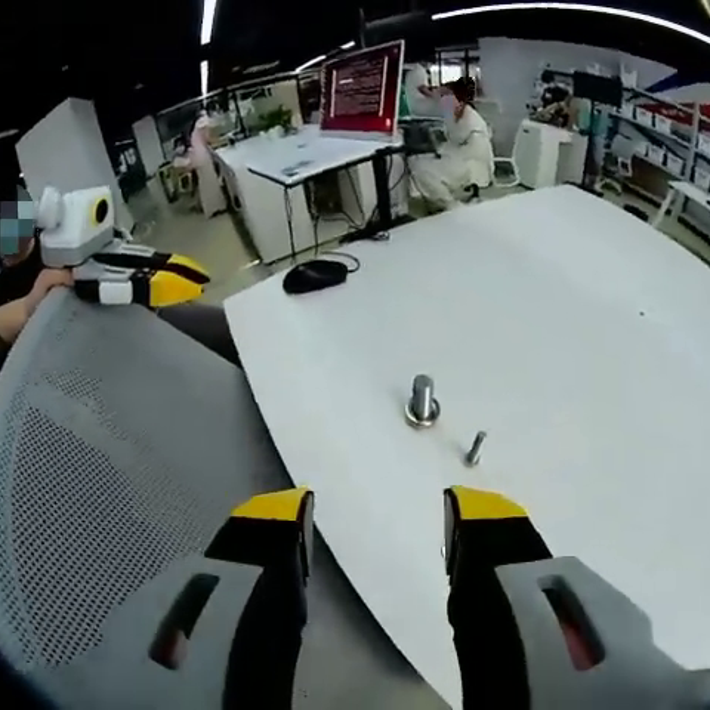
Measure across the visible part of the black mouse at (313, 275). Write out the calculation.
Actual span ≈ 11.1 cm
Opposite edges: (283, 282), (347, 268)
Apparent span = √((347 - 283)² + (282 - 268)²) = 66 px
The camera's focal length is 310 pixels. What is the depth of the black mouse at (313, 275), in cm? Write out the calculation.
Distance = focal length × actual span / apparent span = 310 × 11.1 / 66 = 52.1 cm
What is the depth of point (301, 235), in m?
2.156
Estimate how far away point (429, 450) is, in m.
0.303
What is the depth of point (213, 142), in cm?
320.0
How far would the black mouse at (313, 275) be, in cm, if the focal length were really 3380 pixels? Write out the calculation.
Distance = focal length × actual span / apparent span = 3380 × 11.1 / 66 = 568.5 cm
